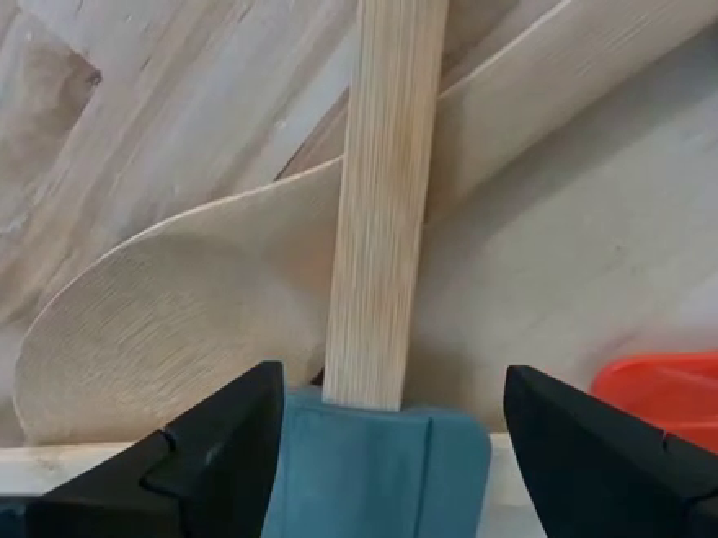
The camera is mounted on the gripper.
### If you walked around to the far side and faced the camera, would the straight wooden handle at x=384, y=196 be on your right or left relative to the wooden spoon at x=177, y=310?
left

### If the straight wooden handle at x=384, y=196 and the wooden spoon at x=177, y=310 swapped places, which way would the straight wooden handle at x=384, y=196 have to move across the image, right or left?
left

